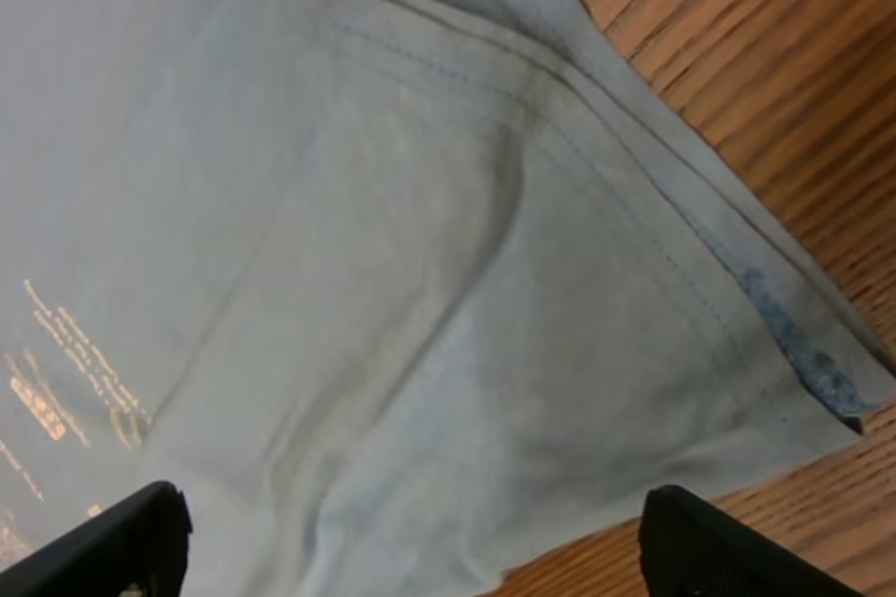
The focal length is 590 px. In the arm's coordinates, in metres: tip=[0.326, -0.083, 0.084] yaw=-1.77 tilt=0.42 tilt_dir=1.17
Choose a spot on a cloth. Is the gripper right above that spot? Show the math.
Cloth: pixel (303, 249)
Spot straight below the gripper: (539, 321)
Error right in the image: about -0.084 m
Error up in the image: about 0.013 m
Image right, in the arm's axes = (cos(yaw), sin(yaw)) = (cos(-1.77), sin(-1.77)) = (-0.198, -0.980)
Image up, in the arm's axes = (-sin(yaw), cos(yaw)) = (0.980, -0.198)
Move = error right * image right + error up * image up = -0.084 * (-0.198, -0.980) + 0.013 * (0.980, -0.198) = (0.029, 0.080) m
Target = tip + move = (0.326, -0.083) + (0.029, 0.080) = (0.355, -0.003) m
Length of the move = sqrt(0.029^2 + 0.080^2) = 0.085 m
Lined up (within 0.02 m)? 0.085 >= 0.02, so no
